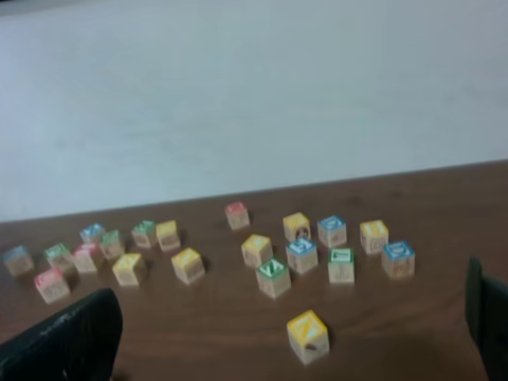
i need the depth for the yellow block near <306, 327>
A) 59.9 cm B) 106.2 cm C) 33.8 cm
C)
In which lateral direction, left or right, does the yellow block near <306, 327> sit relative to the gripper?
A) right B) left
A)
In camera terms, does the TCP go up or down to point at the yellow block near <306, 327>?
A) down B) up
A)
